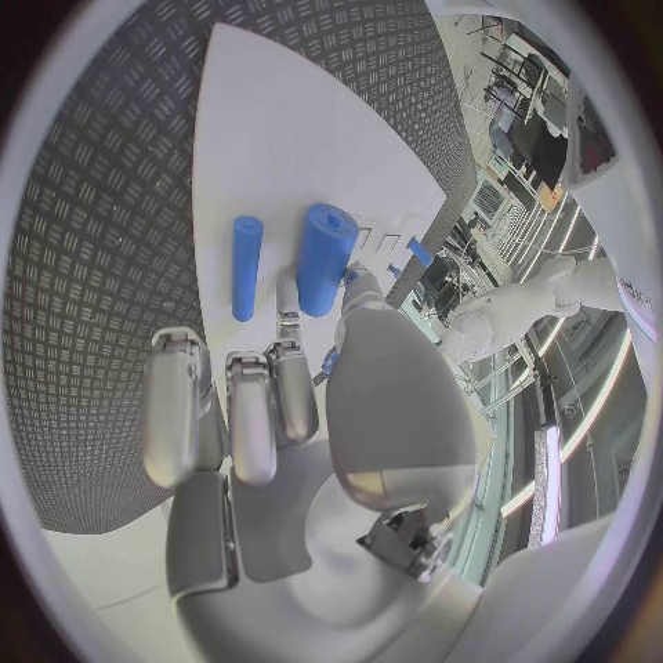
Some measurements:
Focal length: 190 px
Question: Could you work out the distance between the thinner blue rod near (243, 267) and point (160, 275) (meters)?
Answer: about 0.04 meters

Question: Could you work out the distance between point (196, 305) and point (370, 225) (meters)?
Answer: about 0.14 meters

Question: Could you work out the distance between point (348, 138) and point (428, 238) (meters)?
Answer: about 0.37 meters

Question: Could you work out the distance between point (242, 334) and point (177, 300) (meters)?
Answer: about 0.06 meters

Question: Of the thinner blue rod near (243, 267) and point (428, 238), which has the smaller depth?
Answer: the thinner blue rod near (243, 267)

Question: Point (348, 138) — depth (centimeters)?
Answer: about 9 centimeters

